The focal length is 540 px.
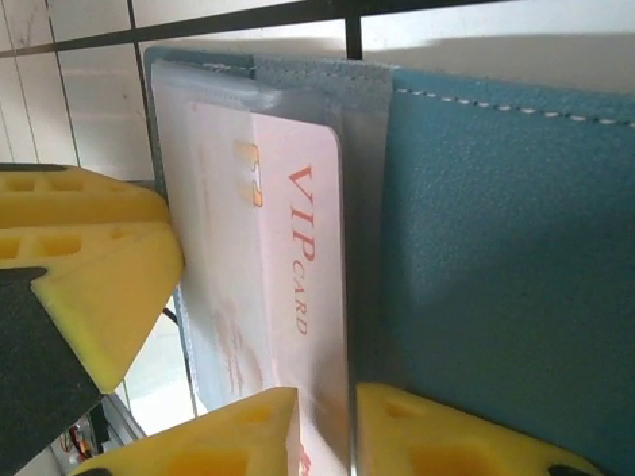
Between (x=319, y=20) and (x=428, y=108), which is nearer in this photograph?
(x=428, y=108)

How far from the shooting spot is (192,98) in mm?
110

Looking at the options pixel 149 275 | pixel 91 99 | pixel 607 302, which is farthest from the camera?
pixel 91 99

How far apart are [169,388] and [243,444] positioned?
172mm

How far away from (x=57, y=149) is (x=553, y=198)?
28.1 cm

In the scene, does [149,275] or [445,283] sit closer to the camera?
[445,283]

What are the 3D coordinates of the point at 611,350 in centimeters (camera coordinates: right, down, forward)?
(3.4, 1.3, 6.1)

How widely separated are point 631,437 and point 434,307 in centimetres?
2.9

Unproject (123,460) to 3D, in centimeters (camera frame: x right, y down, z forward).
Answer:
(-2.4, 2.8, 6.7)

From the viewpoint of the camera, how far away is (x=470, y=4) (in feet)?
0.23

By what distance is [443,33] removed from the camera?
0.244ft

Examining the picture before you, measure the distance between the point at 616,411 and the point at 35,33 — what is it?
289 millimetres

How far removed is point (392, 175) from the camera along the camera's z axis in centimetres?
8.0

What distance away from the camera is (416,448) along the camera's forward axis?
71 mm

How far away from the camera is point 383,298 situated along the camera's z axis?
88 millimetres

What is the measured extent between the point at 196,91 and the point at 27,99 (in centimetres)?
26.0

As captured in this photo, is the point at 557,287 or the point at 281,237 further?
the point at 281,237

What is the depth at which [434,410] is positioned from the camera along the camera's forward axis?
78mm

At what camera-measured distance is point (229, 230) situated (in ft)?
0.35

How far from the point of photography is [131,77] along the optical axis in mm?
172

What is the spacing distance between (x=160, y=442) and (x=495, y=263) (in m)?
0.05

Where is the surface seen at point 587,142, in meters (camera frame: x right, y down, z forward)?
(0.029, -0.010, 0.057)

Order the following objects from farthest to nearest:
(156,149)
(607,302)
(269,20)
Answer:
1. (156,149)
2. (269,20)
3. (607,302)
